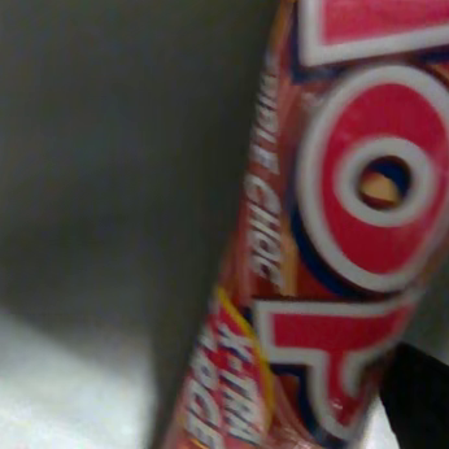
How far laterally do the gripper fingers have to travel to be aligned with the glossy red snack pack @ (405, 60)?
3.4 centimeters right
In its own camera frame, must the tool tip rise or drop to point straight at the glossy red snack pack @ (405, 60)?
up
